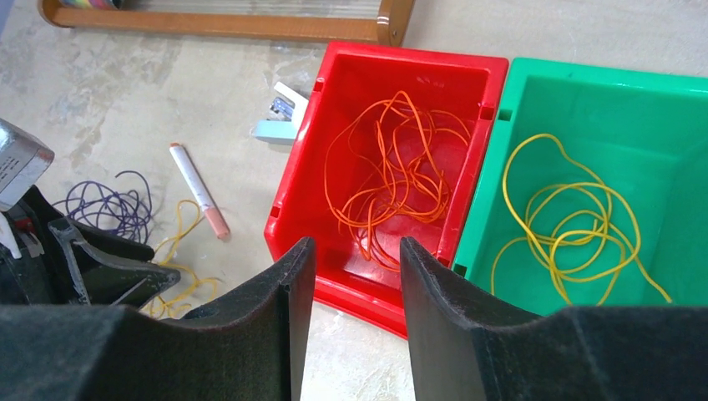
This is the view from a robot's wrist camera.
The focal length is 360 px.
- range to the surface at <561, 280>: 24 cm
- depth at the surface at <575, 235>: 24 cm
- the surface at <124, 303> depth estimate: 29 cm
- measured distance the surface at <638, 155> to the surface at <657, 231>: 5 cm
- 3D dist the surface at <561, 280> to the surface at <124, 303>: 33 cm
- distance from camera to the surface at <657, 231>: 23 cm
